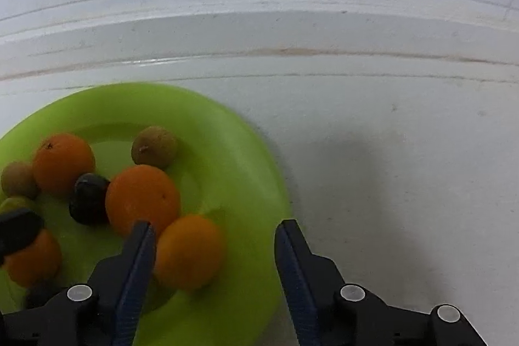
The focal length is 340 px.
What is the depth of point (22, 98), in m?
0.281
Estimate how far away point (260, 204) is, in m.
0.172
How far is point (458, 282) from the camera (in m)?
0.142
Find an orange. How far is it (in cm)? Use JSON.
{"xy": [141, 192], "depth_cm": 15.8}
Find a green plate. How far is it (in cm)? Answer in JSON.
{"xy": [190, 338], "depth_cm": 13.3}
